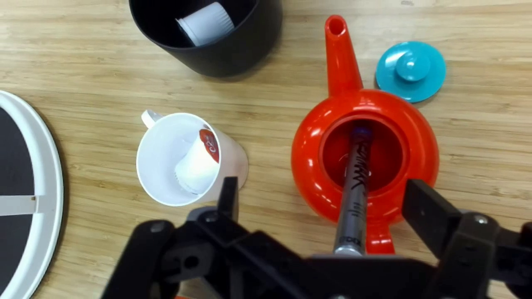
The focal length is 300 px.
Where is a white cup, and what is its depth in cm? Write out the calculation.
Pixel: (168, 152)
Endpoints: (137, 156), (248, 165)
Size in pixels = √((248 - 137)² + (165 - 156)²) = 111 px
Physical size ≈ 9.9 cm
Distance = focal length · physical size / size in pixels = 300 · 9.9 / 111 = 26.8 cm
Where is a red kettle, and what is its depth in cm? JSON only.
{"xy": [403, 154], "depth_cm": 19.7}
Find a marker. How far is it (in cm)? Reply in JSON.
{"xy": [350, 241], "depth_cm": 14.5}
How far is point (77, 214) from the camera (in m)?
0.35
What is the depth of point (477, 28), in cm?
27.0
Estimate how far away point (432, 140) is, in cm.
20.1
